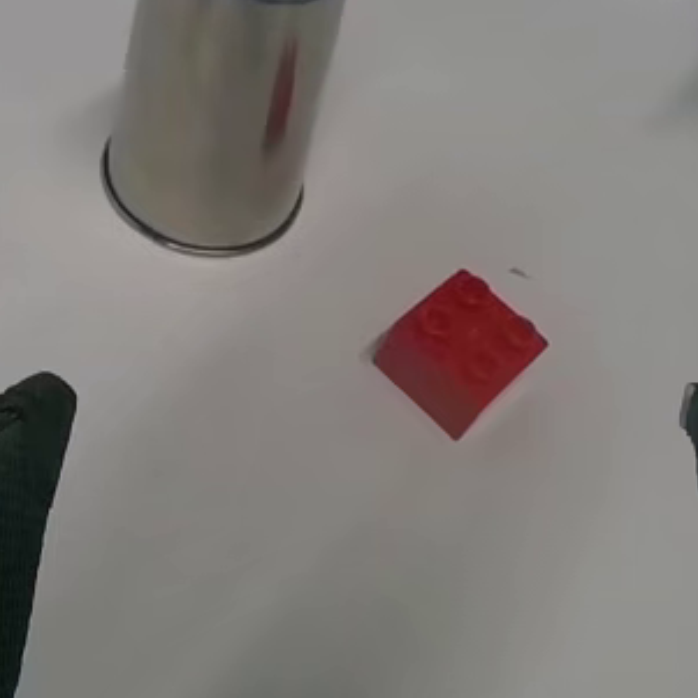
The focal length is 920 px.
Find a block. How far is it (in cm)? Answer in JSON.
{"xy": [462, 351], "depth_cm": 23.0}
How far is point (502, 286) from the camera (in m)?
0.263
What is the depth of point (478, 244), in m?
0.270
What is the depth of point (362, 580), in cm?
20.5
